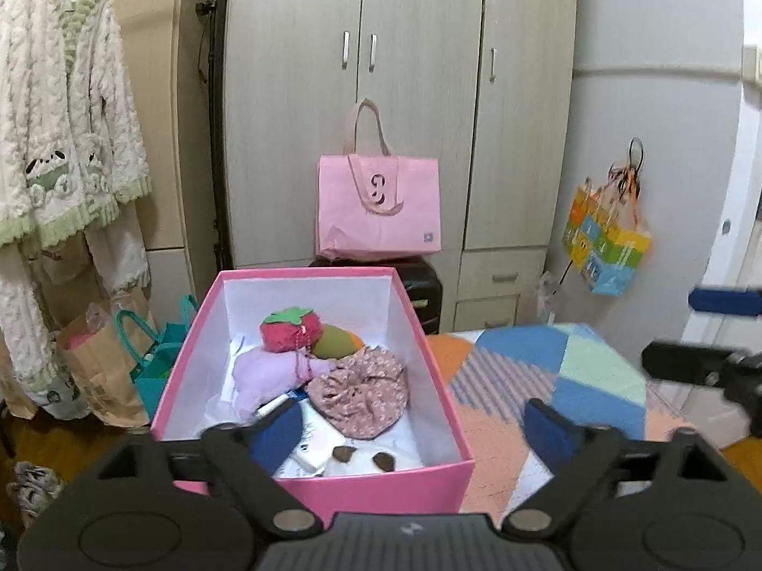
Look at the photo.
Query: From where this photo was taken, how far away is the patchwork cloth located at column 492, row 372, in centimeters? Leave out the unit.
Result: 49
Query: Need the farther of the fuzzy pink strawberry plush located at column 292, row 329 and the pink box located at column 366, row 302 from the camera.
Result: pink box
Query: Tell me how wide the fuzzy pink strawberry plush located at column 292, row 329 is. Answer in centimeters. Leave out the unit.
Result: 4
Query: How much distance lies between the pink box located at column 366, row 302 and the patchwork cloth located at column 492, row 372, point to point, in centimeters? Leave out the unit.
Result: 18
